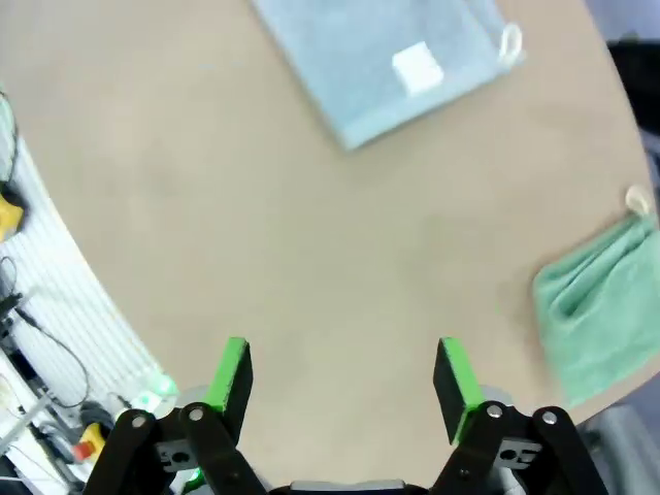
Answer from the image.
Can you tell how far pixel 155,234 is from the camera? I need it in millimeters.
I'd estimate 347 mm.
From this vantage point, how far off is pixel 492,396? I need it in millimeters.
99 mm.
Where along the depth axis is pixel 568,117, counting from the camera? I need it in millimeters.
Somewhere near 276 mm.
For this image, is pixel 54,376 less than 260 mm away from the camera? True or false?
false
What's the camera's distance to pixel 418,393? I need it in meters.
About 0.384 m.
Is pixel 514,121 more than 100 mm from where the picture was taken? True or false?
true
